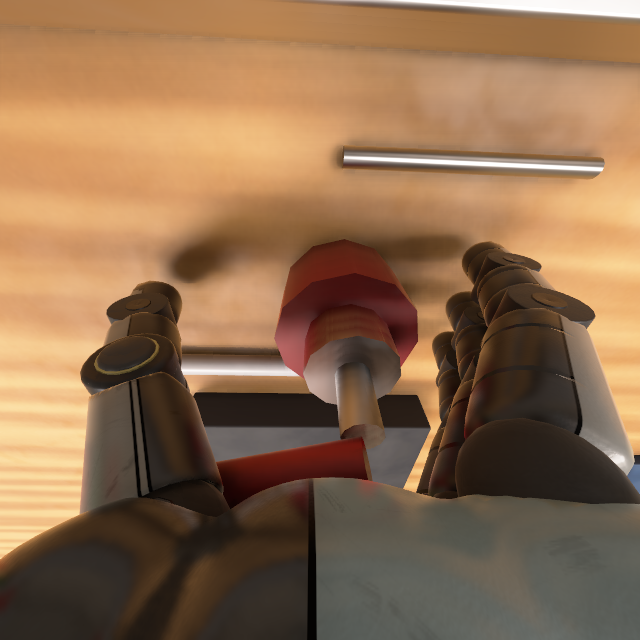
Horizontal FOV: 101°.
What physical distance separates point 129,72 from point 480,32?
0.469 feet

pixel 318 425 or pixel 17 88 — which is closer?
pixel 17 88

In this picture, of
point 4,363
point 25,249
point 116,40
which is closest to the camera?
point 116,40

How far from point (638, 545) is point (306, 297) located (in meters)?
0.109

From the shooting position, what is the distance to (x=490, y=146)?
0.133 m

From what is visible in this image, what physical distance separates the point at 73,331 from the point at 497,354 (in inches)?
10.20

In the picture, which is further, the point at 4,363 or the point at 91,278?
the point at 4,363

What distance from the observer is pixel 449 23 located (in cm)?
8.7

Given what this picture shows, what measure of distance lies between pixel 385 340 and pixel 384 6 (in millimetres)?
108

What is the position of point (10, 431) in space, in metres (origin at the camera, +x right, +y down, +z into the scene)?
(-0.306, 0.110, 0.258)

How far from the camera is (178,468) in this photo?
6.3cm

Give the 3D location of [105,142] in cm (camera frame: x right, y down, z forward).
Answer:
(-10.6, -8.8, 12.9)

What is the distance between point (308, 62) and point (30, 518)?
0.625 m

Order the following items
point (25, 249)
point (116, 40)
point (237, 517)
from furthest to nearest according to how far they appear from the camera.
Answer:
point (25, 249)
point (116, 40)
point (237, 517)

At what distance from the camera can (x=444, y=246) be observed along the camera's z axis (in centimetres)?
16.1

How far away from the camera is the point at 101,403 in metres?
0.078

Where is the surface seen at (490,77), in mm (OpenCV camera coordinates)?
(77, -110, 118)

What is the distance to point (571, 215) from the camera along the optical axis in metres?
0.152

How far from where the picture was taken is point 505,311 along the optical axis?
86 millimetres

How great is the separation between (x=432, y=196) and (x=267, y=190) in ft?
0.300

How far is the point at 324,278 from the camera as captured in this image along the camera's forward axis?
118 millimetres

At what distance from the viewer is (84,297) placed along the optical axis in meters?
0.176

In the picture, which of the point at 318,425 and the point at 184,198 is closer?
the point at 184,198
